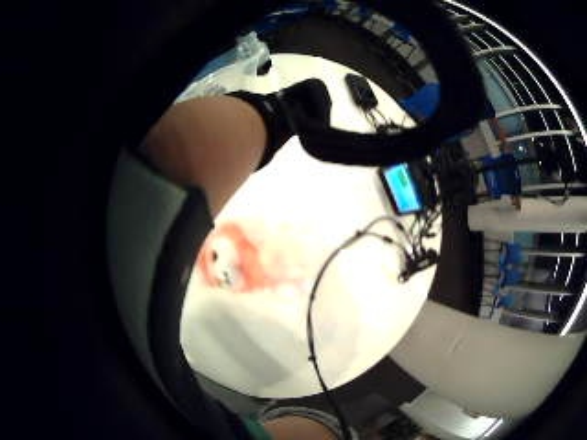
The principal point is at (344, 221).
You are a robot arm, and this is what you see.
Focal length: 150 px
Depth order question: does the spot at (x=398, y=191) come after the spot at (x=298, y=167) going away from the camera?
Yes.
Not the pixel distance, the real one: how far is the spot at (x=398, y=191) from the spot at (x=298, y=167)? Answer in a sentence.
Taking depth into account, the spot at (x=398, y=191) and the spot at (x=298, y=167) are 21.7 cm apart.
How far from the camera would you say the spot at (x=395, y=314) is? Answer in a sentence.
The spot at (x=395, y=314) appears at a camera distance of 34.3 cm.
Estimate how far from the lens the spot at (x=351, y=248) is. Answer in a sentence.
The depth of the spot at (x=351, y=248) is 30.8 cm.
